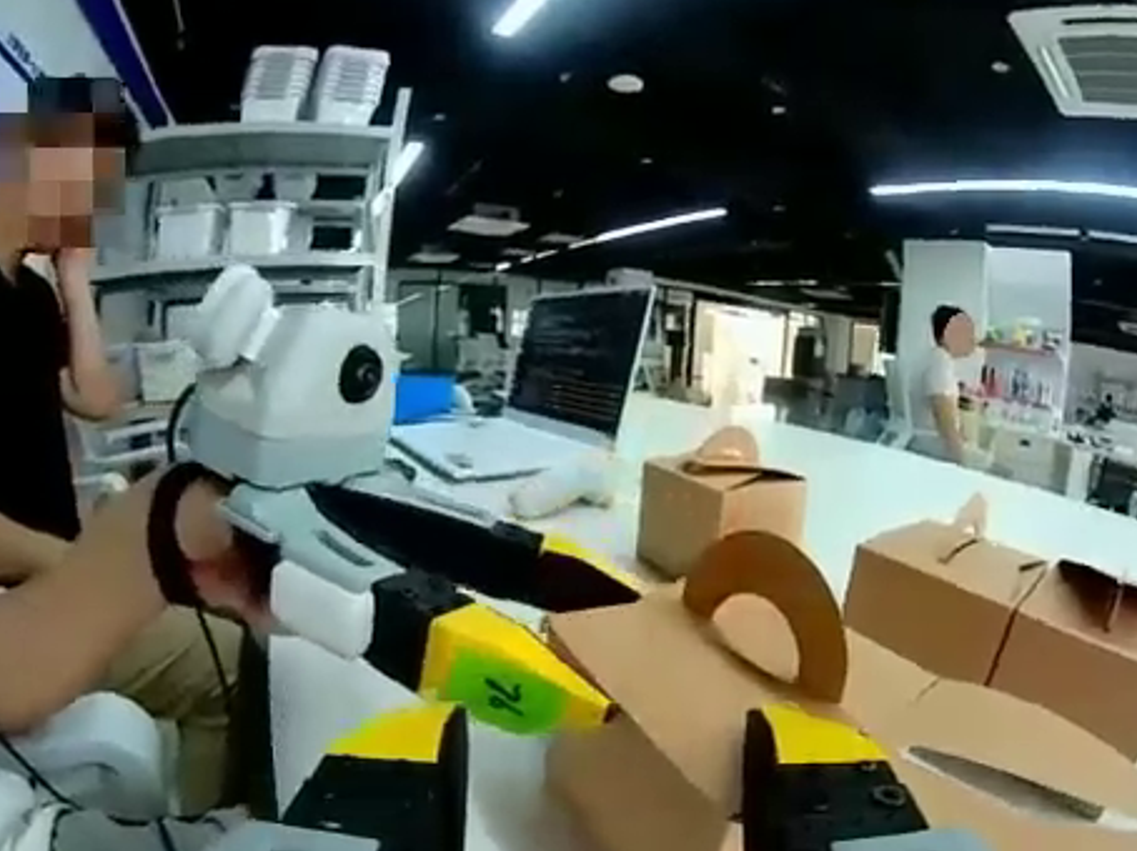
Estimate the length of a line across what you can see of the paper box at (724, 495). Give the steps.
True size ≈ 12.5 cm
Edge pixels: (640, 521), (793, 474)
Apparent size = √((793 − 640)² + (521 − 474)²) = 160 px
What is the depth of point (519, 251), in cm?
544.7
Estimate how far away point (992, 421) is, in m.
2.540
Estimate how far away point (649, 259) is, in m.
5.413
